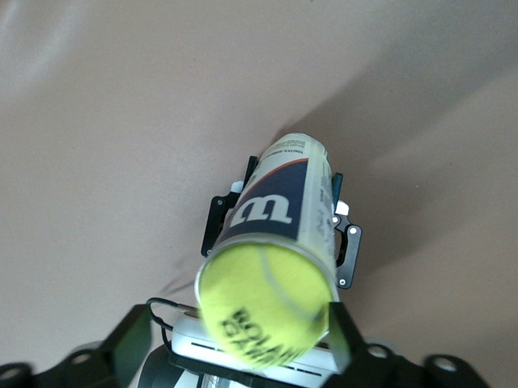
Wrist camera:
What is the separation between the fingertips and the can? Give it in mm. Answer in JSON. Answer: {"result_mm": 57}
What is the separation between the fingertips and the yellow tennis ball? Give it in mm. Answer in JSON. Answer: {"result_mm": 29}
